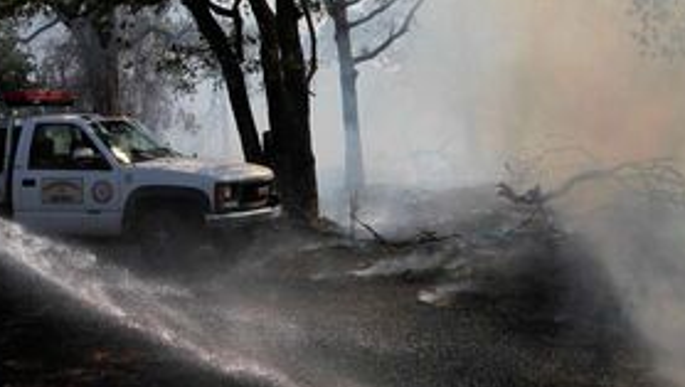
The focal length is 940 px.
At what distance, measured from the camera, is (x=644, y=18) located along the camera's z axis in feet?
48.9

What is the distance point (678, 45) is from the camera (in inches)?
621

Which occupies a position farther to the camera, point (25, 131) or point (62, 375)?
point (25, 131)

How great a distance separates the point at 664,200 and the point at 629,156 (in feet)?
26.0

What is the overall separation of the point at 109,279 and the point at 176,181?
1359 mm

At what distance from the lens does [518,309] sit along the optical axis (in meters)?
8.94

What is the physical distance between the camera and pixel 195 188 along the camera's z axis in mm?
10629

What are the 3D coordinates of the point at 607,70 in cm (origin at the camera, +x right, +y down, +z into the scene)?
(667, -308, 2371)

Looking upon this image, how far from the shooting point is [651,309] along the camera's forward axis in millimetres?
8567

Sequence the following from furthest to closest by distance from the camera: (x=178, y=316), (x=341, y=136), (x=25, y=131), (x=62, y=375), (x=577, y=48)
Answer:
(x=341, y=136) > (x=577, y=48) > (x=25, y=131) > (x=178, y=316) > (x=62, y=375)

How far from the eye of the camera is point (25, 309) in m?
8.95

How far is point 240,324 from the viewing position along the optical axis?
8.36m

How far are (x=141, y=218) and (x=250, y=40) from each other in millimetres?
6578

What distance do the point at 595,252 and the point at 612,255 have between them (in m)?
0.24

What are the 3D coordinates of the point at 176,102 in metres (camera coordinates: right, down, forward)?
(-6.77, -3.68, 38.97)

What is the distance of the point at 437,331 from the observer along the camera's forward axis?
8.16 meters

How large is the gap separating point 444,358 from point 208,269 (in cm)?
395

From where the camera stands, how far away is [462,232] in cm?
1372

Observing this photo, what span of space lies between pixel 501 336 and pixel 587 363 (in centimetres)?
97

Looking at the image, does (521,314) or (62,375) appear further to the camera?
(521,314)

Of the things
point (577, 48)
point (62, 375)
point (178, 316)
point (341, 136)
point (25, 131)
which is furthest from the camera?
point (341, 136)

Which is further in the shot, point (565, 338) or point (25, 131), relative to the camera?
point (25, 131)

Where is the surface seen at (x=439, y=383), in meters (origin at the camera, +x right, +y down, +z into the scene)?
(0.71, 1.38, 6.76)
